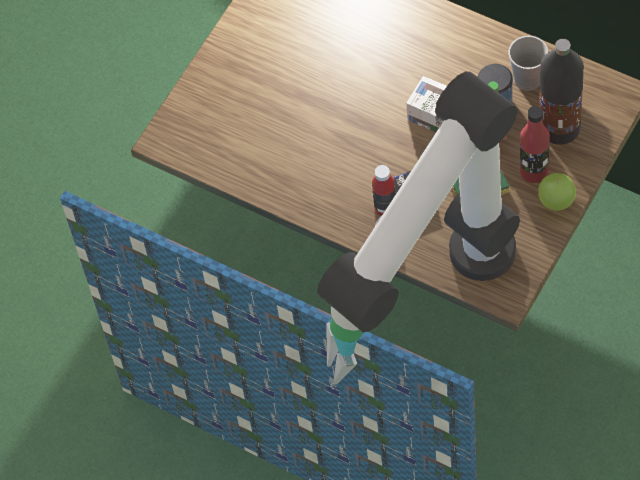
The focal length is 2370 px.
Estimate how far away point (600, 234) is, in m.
5.770
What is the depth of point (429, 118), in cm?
499.2
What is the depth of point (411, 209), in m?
4.379
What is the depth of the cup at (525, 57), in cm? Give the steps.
Real size ≈ 11.4 cm
Edges: (519, 87), (531, 36)
Apparent size = √((531 − 519)² + (87 − 36)²) = 52 px
Depth = focal length × real size ÷ apparent size = 2370 × 11.4 ÷ 52 = 519.6 cm
